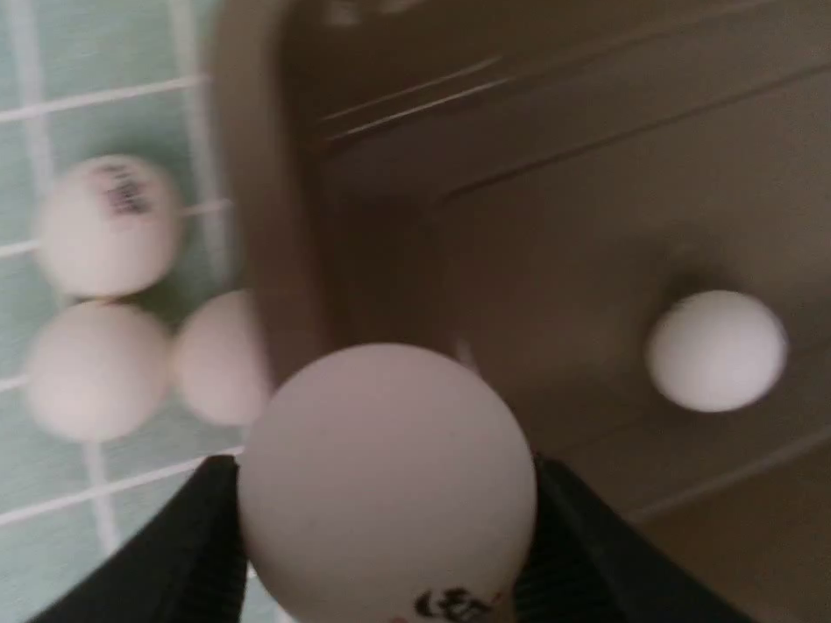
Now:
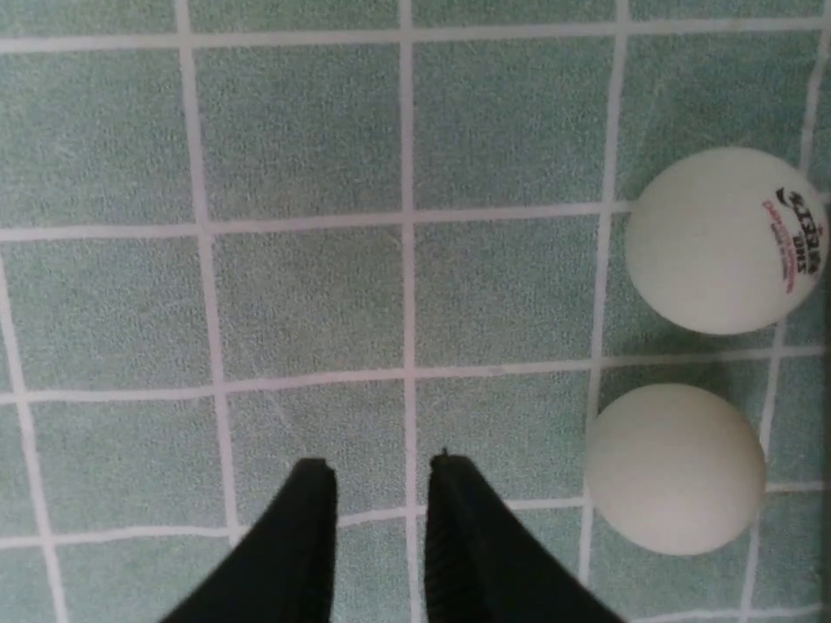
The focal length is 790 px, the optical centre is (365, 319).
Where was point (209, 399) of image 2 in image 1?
out of view
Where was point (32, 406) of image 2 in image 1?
out of view
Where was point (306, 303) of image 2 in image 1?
out of view
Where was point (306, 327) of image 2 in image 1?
out of view
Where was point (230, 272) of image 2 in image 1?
out of view
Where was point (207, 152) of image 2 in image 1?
out of view
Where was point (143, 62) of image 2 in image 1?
out of view
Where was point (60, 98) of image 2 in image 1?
out of view
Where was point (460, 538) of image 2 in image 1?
on the gripper
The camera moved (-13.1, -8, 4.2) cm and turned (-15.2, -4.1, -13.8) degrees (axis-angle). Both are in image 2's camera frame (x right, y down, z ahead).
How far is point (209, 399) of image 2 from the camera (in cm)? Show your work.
Same point in image 1: out of view, so can't triangulate
Depth by eye ≈ 19.2 cm
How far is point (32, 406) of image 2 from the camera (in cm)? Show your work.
Same point in image 1: out of view, so can't triangulate
Depth by eye ≈ 18.9 cm
